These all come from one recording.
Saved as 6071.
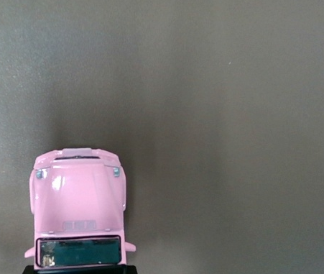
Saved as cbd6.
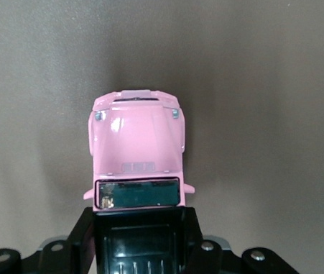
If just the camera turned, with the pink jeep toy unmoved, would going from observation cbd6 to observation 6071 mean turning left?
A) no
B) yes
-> A) no
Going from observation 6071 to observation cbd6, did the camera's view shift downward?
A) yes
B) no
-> A) yes
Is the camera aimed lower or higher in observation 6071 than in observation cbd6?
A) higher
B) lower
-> A) higher
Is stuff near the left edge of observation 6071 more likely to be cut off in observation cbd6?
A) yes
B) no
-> B) no
